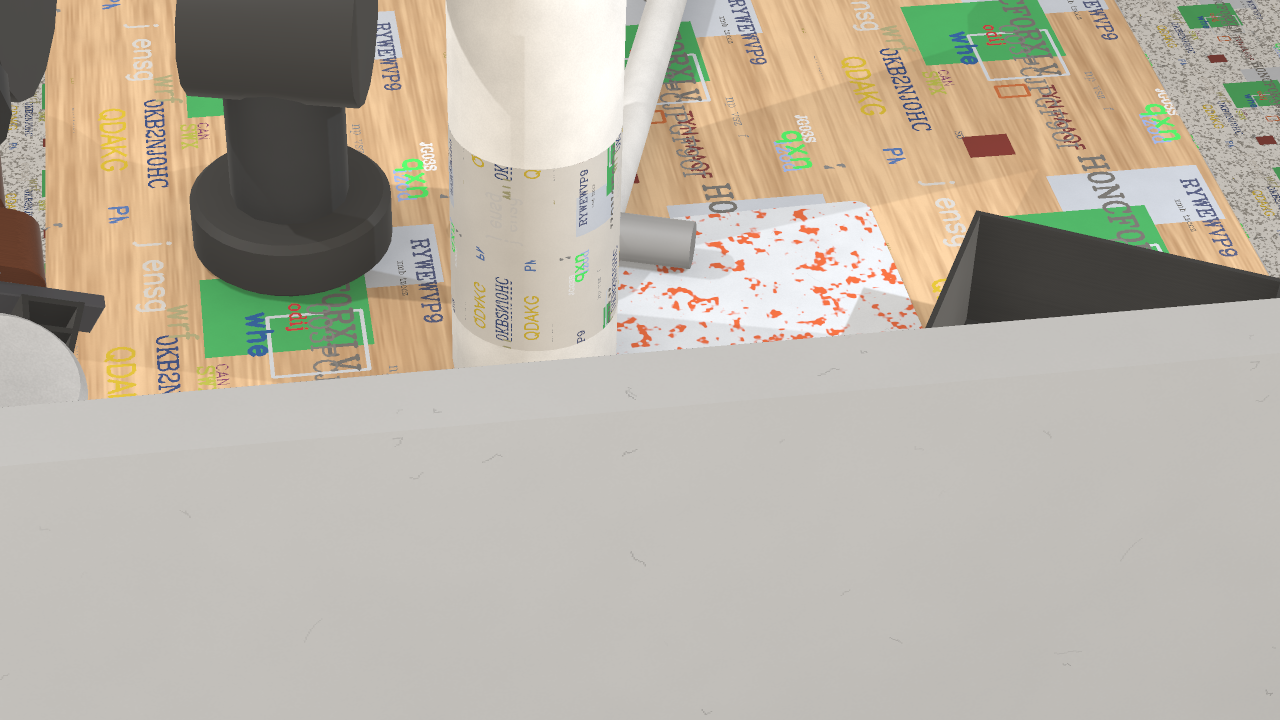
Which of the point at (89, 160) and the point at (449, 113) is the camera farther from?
the point at (89, 160)
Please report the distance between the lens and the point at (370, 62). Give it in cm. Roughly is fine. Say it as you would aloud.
one hundred forty-seven centimetres
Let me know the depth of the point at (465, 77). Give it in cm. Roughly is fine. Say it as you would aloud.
one hundred thirty-two centimetres
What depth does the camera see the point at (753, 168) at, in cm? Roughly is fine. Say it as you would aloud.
one hundred sixty-one centimetres
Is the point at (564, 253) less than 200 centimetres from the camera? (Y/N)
Y
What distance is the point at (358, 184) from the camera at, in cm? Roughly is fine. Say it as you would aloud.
one hundred fifty-two centimetres
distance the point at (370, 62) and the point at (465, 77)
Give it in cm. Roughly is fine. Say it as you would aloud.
seventeen centimetres
